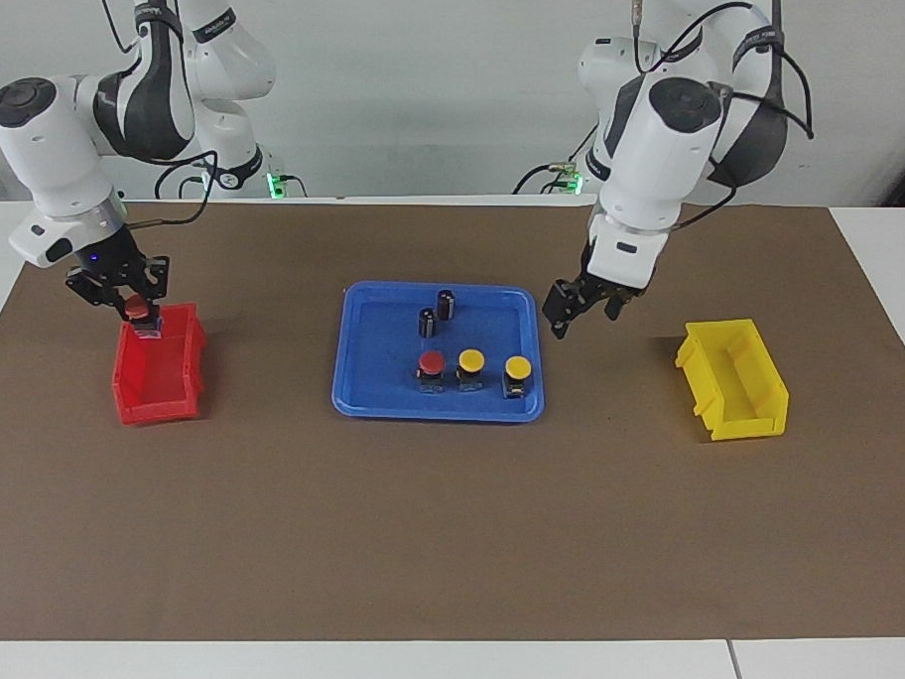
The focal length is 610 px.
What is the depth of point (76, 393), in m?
0.974
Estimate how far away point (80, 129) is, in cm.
67.7
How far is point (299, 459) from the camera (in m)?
0.920
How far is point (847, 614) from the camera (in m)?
0.810
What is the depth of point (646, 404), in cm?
98.5
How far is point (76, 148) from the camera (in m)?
0.671
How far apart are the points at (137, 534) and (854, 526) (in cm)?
102.2
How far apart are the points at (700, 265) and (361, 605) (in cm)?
84.6
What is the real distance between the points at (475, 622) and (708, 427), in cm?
46.6
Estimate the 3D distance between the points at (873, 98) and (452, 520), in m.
1.867
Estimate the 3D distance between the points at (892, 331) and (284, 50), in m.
1.514
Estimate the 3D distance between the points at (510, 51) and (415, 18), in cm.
27.6
